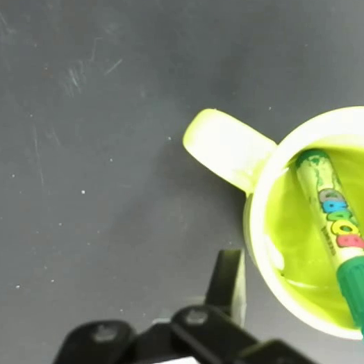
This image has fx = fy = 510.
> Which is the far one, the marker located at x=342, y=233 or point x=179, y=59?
point x=179, y=59
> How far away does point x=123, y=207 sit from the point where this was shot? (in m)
roughly 0.282 m
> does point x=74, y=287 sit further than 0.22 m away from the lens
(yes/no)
yes
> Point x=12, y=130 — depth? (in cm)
roughly 28.9 cm
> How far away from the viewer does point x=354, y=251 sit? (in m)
roughly 0.189 m
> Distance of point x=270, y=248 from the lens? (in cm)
roughly 26.9 cm
